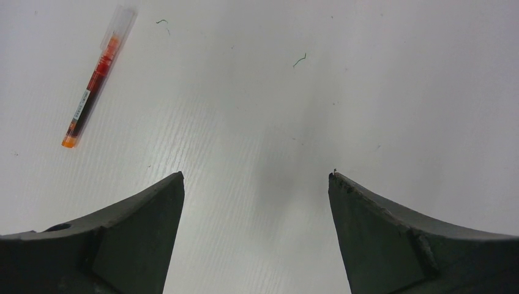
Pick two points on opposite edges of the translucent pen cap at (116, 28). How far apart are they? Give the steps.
Physical size ~ 2.0 cm
Edge pixels: (109, 25), (128, 33)
Apparent size = sqrt((128 - 109)**2 + (33 - 25)**2) = 21 px
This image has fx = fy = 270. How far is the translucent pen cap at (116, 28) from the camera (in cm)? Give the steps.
Depth = focal length * physical size / apparent size = 270 * 2.0 / 21 = 25.7 cm
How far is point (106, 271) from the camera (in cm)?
7.4
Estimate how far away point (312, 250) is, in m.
0.242
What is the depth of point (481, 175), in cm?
23.3
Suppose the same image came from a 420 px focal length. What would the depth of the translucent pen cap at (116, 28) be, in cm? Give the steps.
Depth = focal length * physical size / apparent size = 420 * 2.0 / 21 = 40.0 cm
